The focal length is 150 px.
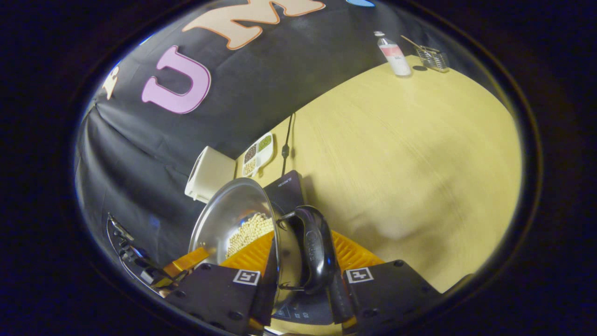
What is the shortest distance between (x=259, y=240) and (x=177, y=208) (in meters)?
0.737

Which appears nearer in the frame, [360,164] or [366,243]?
[366,243]

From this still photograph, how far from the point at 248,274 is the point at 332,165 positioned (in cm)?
26.2

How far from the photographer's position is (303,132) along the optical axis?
41.2cm

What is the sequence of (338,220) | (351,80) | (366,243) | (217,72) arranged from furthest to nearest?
(351,80) > (217,72) > (338,220) > (366,243)

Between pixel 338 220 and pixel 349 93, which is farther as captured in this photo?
pixel 349 93

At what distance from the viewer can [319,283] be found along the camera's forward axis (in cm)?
6.8

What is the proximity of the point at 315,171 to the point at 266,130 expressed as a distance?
33.1 centimetres

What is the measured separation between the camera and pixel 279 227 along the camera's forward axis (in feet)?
0.401

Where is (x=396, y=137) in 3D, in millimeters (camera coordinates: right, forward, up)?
(181, 227, 71)

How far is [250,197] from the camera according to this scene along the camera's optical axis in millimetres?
228

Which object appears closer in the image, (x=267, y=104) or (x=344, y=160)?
(x=344, y=160)

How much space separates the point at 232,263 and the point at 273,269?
2.9 cm

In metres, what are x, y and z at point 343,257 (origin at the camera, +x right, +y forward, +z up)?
(0.032, 0.086, -0.069)

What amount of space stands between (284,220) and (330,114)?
353mm

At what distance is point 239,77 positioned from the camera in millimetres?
356

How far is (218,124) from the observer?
454mm

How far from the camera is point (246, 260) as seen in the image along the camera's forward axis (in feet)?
0.271

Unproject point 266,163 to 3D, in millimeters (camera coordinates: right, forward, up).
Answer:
(-94, 427, 27)

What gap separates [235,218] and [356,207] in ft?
0.716

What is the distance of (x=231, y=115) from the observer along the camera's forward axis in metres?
0.447

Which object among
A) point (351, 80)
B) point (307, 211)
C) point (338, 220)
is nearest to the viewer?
point (307, 211)

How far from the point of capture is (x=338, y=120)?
0.349m
